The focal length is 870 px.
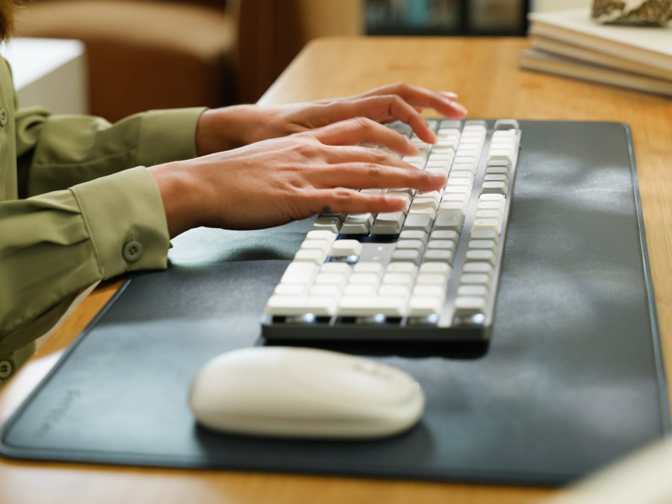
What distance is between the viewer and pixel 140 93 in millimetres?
2061

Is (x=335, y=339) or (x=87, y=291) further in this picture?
(x=87, y=291)

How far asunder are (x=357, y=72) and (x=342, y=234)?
1.92 ft

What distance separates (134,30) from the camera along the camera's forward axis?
2067 millimetres

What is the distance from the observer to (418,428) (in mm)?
390

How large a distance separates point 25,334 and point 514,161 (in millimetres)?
402

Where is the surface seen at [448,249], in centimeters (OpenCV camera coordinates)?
(7, 0, 53)

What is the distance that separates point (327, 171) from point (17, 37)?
536 millimetres

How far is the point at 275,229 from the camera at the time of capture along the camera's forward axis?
2.10 ft

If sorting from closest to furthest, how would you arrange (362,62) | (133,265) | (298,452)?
(298,452)
(133,265)
(362,62)

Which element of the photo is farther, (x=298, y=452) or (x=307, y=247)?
(x=307, y=247)

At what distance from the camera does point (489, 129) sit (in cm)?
83

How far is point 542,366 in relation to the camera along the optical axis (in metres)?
0.44

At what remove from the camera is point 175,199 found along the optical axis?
59cm

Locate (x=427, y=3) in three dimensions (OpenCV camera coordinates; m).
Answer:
(0.32, -0.85, 2.97)

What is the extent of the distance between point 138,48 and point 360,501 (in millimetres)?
1842

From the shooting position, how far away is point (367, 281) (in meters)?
0.50

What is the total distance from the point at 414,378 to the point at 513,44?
3.06 ft

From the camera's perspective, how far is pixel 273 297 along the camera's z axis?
49cm

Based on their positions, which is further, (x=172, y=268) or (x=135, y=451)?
(x=172, y=268)

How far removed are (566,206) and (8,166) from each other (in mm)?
490

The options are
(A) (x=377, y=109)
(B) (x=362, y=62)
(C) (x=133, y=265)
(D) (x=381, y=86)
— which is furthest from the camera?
(B) (x=362, y=62)

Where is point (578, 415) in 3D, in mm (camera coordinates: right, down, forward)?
(112, 75, 396)
